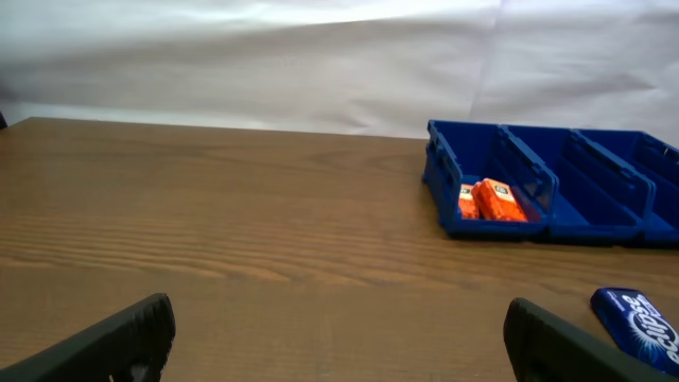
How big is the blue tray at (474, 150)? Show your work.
Actual span ≈ 16.0 cm
Opposite edges: (422, 176), (553, 185)
Span in the image = sqrt((553 - 422)^2 + (185 - 176)^2) = 131 px
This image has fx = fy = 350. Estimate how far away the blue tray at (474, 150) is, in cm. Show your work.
Depth = focal length * actual span / span in the image = 350 * 16.0 / 131 = 42.7 cm
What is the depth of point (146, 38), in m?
0.539
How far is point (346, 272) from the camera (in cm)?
33.2
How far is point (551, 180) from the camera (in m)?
0.341
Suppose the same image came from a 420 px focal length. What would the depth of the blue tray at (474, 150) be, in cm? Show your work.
Depth = focal length * actual span / span in the image = 420 * 16.0 / 131 = 51.3 cm
